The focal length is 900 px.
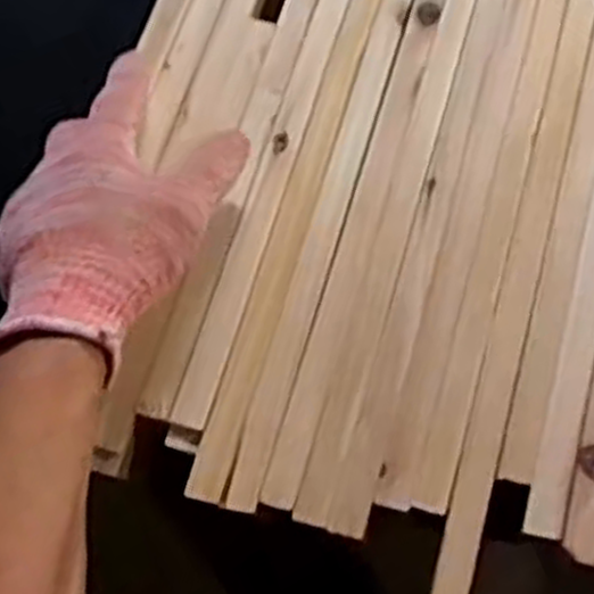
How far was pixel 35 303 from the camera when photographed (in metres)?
0.423

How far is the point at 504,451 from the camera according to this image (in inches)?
17.90

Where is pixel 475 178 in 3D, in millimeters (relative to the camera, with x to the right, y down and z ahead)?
(99, -66, 494)

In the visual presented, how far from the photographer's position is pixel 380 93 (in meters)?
0.519

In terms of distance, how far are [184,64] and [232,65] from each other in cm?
2.8

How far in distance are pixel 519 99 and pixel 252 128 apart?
0.509 feet

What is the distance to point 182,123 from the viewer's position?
0.524 metres

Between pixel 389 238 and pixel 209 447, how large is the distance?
142 mm

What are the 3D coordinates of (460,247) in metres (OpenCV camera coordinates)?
(0.089, -0.027, 0.487)

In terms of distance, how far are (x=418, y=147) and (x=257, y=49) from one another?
11.5cm

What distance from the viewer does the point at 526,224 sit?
482 millimetres

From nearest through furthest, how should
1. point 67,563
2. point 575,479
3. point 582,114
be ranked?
point 67,563 < point 575,479 < point 582,114

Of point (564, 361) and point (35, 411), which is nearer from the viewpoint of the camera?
point (35, 411)

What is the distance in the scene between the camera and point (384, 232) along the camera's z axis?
49.7cm

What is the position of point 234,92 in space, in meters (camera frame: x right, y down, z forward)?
(-0.036, -0.119, 0.526)

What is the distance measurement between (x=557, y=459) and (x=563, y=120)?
188 millimetres

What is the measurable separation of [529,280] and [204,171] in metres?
0.180

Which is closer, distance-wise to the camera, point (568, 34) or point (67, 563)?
point (67, 563)

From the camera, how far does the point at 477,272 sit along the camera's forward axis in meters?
0.481

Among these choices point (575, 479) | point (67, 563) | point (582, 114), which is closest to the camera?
point (67, 563)

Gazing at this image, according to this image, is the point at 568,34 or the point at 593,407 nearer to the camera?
the point at 593,407

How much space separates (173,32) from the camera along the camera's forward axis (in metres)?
0.541

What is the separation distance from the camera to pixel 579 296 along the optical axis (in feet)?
1.530
